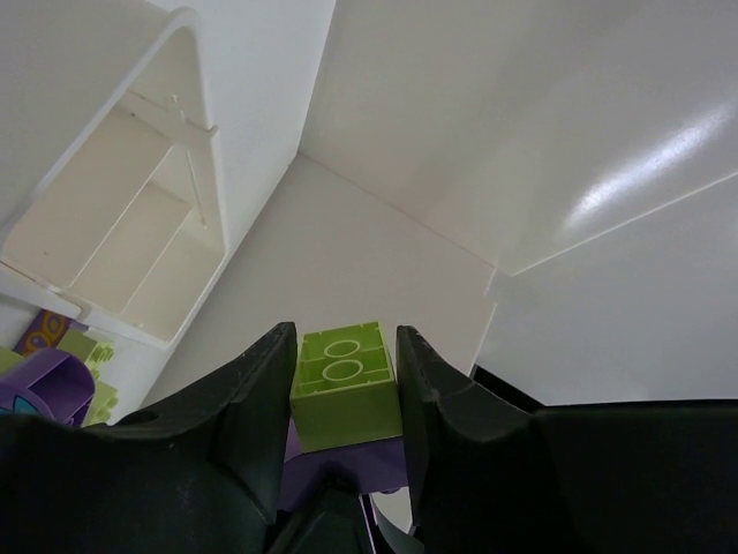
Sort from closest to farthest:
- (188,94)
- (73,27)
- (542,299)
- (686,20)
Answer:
(73,27) < (188,94) < (686,20) < (542,299)

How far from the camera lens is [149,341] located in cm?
28.1

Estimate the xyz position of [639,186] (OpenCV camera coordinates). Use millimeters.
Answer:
(381, -138, 635)

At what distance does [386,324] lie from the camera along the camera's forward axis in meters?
0.905

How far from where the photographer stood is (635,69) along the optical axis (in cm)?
48.9

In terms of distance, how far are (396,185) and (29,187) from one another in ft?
2.667

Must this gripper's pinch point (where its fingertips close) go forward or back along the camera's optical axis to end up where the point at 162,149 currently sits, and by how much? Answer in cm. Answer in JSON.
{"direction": "forward", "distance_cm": 6.1}

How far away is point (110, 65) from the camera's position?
0.120 m

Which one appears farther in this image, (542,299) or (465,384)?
(542,299)

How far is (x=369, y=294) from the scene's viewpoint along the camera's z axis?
90.9cm

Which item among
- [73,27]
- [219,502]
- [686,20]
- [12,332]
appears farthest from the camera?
[686,20]

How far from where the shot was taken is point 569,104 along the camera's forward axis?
565mm

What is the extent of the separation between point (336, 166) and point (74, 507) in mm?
932

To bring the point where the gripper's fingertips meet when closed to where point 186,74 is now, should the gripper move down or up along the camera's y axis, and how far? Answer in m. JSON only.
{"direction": "up", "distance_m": 0.092}

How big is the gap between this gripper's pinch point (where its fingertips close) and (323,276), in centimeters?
74.9

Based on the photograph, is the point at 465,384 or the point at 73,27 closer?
the point at 465,384

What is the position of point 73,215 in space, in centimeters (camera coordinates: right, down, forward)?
(-13.0, -3.0, 19.4)

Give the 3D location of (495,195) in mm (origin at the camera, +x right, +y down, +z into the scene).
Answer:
(218, -155, 792)

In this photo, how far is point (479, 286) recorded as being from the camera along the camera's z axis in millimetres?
982

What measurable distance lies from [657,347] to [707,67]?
2.441 ft

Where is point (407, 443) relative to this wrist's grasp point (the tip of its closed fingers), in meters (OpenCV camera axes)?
(0.015, 0.025, -0.032)

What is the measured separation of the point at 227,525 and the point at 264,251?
2.709 feet

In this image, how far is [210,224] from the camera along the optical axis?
320 mm

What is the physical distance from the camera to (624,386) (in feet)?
4.115

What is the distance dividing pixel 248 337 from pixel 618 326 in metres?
0.804

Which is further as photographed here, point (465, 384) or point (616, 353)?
point (616, 353)

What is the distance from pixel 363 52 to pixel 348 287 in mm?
430
